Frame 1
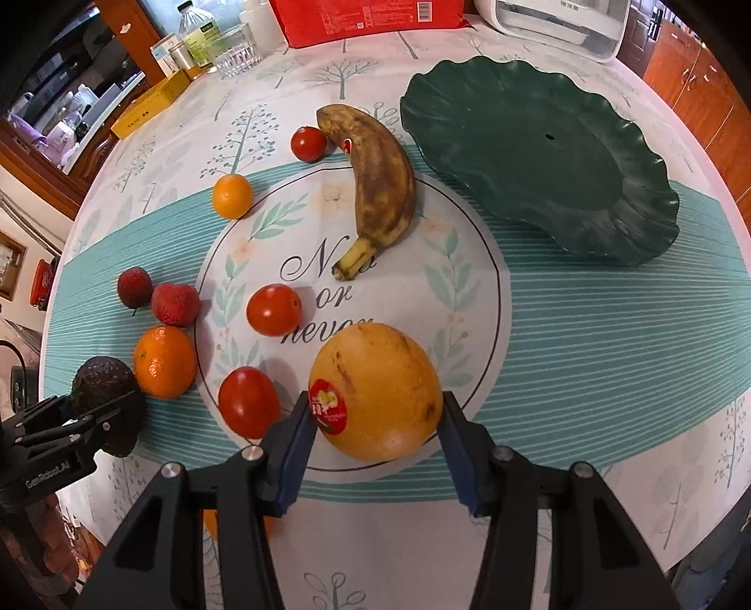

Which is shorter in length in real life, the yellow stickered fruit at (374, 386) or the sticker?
the sticker
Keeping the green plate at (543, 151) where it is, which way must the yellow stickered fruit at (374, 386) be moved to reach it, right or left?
right
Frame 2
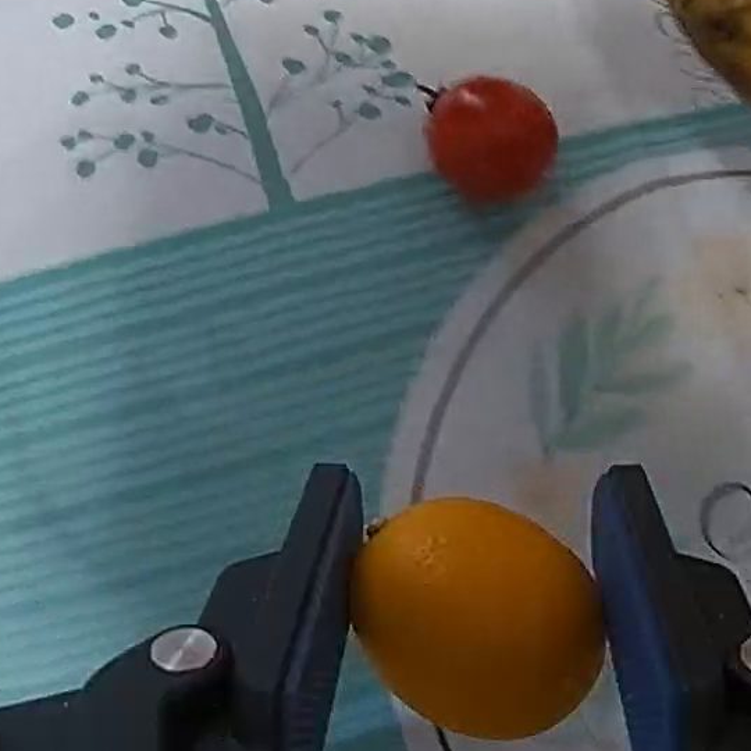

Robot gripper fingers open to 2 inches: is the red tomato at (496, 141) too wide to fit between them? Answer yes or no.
no
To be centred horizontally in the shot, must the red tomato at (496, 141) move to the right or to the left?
left
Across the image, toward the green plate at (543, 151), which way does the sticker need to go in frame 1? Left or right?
right
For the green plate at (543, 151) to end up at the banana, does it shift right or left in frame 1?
left
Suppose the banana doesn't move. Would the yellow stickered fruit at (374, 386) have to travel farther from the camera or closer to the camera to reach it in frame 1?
farther
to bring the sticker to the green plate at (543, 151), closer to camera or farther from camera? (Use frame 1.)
farther
